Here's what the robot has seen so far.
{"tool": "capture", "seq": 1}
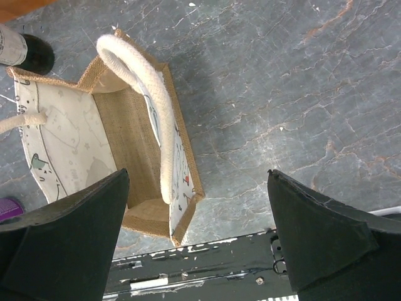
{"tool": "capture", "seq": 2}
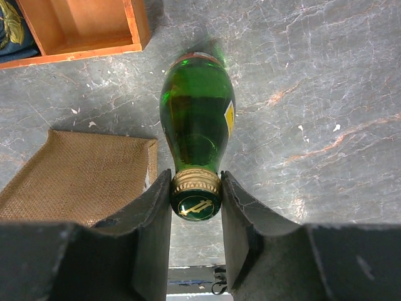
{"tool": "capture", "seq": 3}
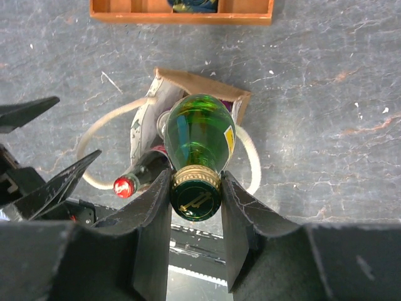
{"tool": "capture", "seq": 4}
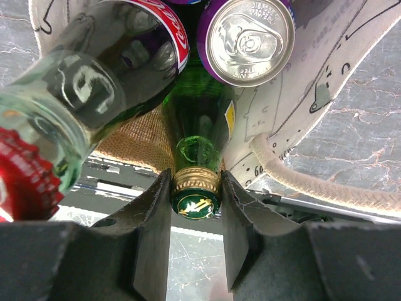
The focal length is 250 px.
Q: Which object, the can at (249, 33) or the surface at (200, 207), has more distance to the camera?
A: The can at (249, 33).
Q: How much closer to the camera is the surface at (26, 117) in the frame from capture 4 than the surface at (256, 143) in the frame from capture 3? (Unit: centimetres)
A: 42.6 cm.
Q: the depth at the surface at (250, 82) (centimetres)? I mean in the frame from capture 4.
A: 16.4 cm.
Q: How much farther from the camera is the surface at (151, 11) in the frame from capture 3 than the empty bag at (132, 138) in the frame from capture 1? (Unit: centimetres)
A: 9.1 cm.
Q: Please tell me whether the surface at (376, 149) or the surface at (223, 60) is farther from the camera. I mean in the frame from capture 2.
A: The surface at (376, 149).
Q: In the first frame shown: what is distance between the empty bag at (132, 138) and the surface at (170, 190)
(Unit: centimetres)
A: 21.8 cm.
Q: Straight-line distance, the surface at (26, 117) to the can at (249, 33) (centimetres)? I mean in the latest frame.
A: 12.7 cm.
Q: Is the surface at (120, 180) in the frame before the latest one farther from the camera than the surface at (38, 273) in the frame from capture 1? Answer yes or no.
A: Yes.
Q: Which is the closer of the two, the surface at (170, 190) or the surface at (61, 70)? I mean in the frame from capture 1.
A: The surface at (170, 190).
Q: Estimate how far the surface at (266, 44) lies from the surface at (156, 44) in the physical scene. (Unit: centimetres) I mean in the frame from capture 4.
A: 7.2 cm.
